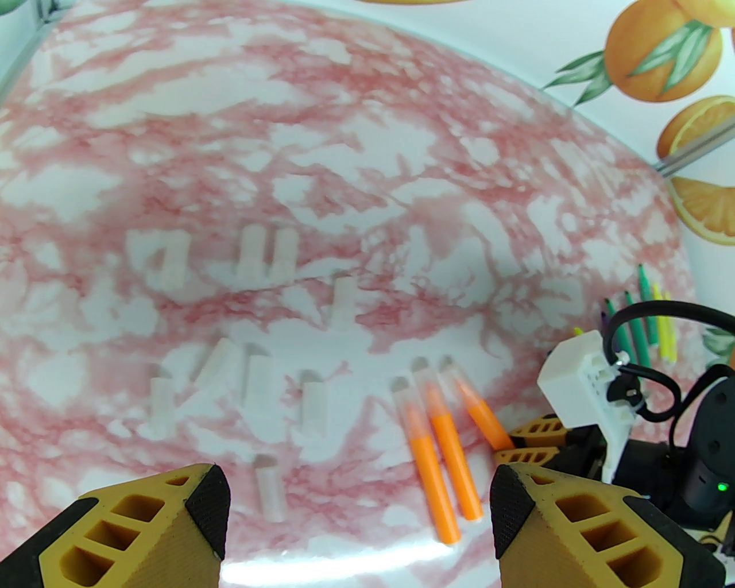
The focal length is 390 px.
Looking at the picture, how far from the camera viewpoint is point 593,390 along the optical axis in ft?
0.565

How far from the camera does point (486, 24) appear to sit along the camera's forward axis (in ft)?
1.310

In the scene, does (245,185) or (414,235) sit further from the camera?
(414,235)

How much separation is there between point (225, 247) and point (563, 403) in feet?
0.758

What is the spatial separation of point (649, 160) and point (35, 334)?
1.005 m

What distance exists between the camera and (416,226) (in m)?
0.310

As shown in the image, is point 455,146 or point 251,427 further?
point 455,146

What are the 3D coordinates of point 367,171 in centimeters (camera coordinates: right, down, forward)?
(0.8, -10.2, 30.7)

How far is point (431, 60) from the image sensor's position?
388mm

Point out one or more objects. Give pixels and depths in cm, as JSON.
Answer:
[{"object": "pens", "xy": [452, 447], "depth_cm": 25.7}]

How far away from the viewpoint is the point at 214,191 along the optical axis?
0.840 ft

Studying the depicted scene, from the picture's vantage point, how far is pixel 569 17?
1.160 ft

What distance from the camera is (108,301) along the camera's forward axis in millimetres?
211

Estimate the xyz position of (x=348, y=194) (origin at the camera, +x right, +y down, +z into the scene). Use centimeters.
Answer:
(-0.7, -7.8, 29.5)

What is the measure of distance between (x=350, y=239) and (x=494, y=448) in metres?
0.199

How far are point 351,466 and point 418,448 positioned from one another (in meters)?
0.049

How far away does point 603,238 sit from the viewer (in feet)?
1.381
